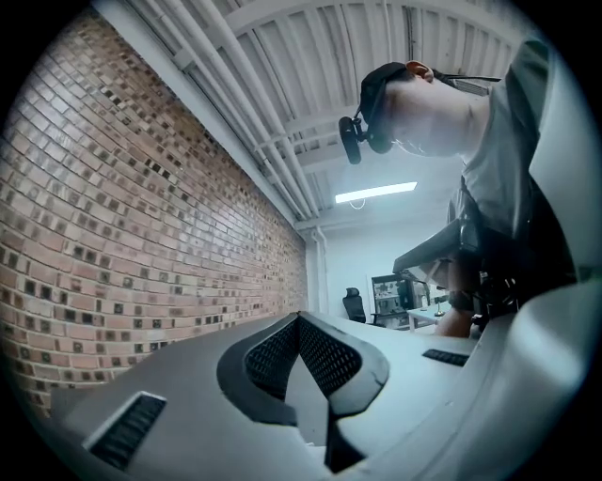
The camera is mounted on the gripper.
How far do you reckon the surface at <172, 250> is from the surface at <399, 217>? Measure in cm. roughly 345.8 cm
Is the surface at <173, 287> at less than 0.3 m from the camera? no
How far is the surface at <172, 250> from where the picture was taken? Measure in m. roughly 0.632 m
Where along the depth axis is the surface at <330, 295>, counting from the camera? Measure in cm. roughly 275.7 cm
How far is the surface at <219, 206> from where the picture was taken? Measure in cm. roughly 104.4 cm
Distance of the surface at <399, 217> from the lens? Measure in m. roughly 2.626 m
